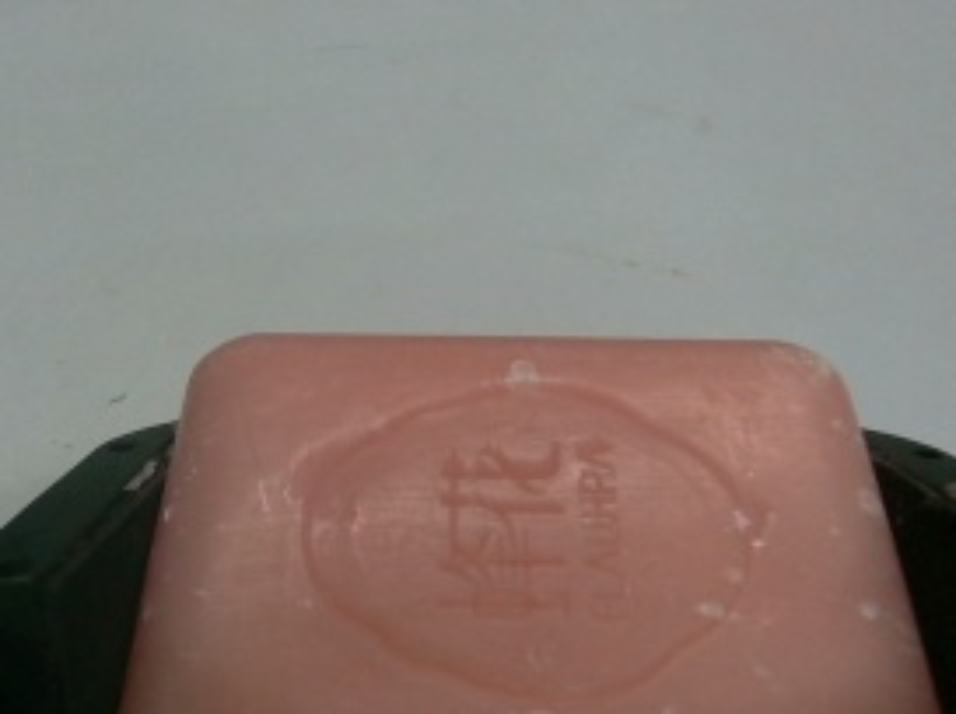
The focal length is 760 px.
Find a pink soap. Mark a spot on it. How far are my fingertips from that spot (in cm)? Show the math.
Where the fingertips would meet: pixel (499, 471), depth ≈ 11.4 cm
Pink soap: pixel (530, 617), depth ≈ 6.8 cm
Ahead = object depth - fingertip depth = 6.8 - 11.4 = -4.6 cm
Right of the fingertips ≈ -0.1 cm
Down from the fingertips ≈ 1.0 cm
Total distance = √(ahead² + right² + down²) = √((-4.6)² + (-0.1)² + 1.0²) = 4.7 cm
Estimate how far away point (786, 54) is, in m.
0.280
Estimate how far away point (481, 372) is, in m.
0.080
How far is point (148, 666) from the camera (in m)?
0.069
